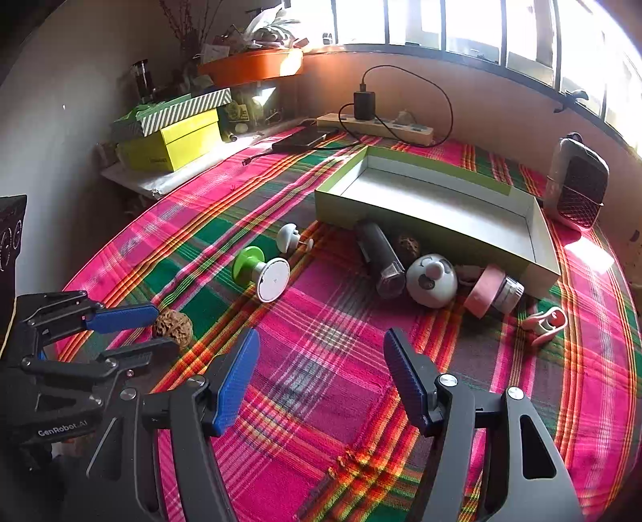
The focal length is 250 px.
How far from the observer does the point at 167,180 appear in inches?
15.00

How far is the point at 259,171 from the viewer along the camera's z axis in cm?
34.7

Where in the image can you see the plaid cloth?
(590, 252)

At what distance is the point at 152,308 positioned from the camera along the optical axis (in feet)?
0.493

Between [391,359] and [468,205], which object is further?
[468,205]

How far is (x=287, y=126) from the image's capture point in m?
0.560

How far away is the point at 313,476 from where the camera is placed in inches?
3.86

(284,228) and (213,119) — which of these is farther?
(213,119)

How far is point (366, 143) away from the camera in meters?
0.411

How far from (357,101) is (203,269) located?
1.506 feet

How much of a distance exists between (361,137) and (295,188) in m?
0.250

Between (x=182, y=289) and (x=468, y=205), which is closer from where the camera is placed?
(x=182, y=289)

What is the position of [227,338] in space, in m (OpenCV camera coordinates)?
(-0.065, 0.049, 0.161)

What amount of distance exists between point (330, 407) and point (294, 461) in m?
0.039

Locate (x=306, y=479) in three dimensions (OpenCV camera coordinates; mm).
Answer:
(-7, 113, 97)

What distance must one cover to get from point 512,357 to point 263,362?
0.584ft

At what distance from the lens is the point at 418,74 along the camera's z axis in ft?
1.307

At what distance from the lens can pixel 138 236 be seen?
0.261m
